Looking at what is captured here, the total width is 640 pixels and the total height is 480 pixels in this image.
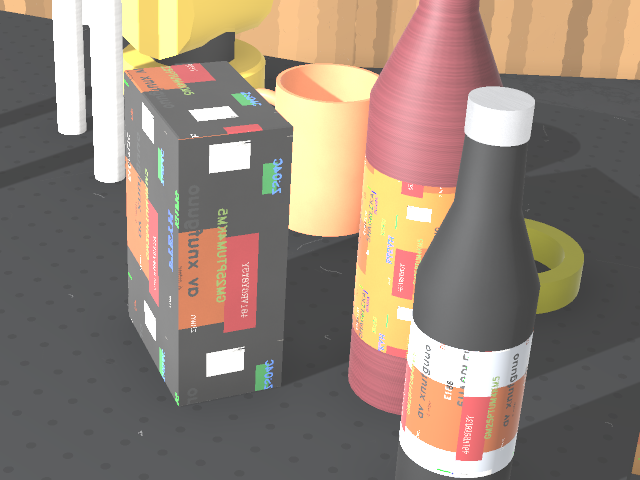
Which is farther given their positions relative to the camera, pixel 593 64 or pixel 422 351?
pixel 593 64

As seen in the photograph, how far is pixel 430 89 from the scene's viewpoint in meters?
0.641

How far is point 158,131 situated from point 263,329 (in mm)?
133

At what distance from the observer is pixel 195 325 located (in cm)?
70.1

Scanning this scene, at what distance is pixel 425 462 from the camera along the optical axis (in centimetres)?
61.9

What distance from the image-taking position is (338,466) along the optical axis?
2.238 ft

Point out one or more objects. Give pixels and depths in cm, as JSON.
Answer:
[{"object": "box", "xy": [207, 227], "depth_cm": 67.5}, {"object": "bottle", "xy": [474, 308], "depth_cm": 57.0}]

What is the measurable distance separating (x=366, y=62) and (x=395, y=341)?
3045 mm

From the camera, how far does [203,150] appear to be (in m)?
0.652

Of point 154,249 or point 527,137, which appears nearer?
point 527,137

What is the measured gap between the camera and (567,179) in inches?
41.01

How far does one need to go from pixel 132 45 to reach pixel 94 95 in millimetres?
182

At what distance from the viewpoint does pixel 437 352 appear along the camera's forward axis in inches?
23.18

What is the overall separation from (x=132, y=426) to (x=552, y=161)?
51.4cm

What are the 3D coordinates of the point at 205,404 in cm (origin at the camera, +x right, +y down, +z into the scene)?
(-6.8, 9.7, 72.7)

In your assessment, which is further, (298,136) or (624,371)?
(298,136)

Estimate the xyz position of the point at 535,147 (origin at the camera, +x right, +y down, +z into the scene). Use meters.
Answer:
(0.193, -0.083, 1.100)

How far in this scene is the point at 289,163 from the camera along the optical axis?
2.222 feet
